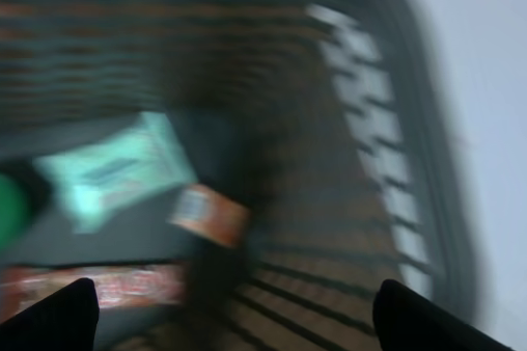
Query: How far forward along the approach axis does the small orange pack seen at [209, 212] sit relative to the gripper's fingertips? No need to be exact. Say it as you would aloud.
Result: twenty-seven centimetres
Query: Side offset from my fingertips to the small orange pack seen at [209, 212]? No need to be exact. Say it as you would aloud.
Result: three centimetres left
